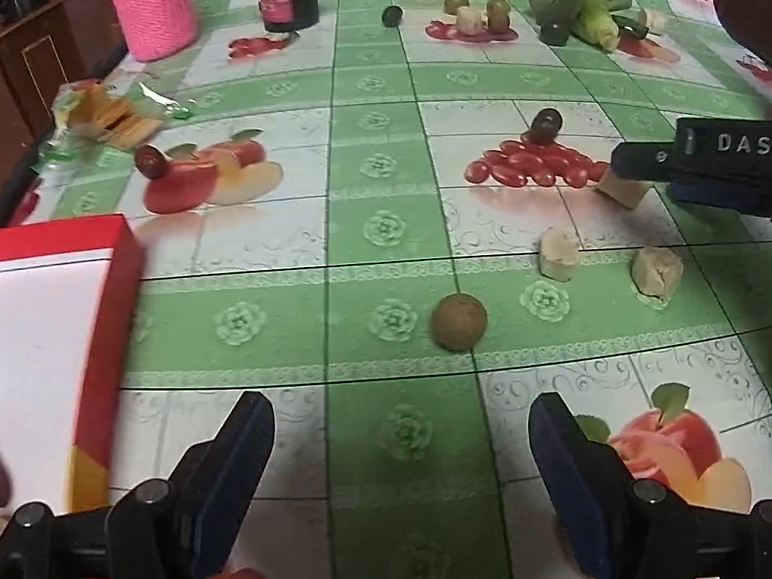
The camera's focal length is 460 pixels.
**Question:** Suppose a light puff of air blows the small brown round fruit seen at (x=150, y=161) slightly toward the camera's left. Do the small brown round fruit seen at (x=150, y=161) and the dull brown ball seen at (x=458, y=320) end up further apart or closer together?
**Answer:** further apart

**Question:** If the wrist rolled 180 degrees so the camera is upside down, would the small brown round fruit seen at (x=150, y=161) show up to the right or left of the dull brown ball?
**Answer:** right

**Question:** Calling sorted(objects, key=lambda o: o.y) on pixel coordinates with y pointing down, which is last, the small brown round fruit seen at (x=150, y=161) or the dull brown ball?
**Answer:** the dull brown ball

